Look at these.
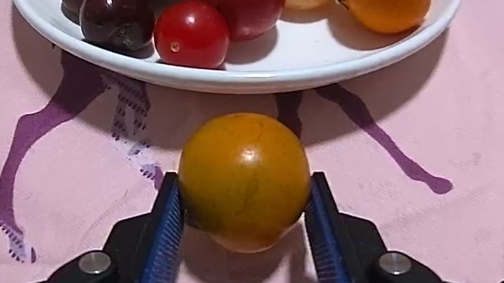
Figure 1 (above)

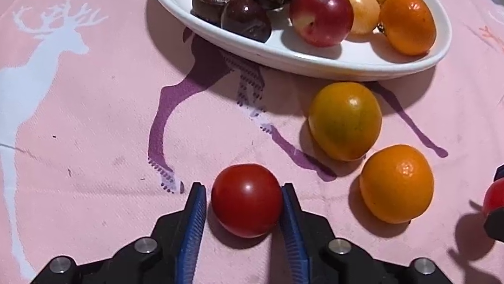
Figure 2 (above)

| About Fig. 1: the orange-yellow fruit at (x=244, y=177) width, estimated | 3 cm |
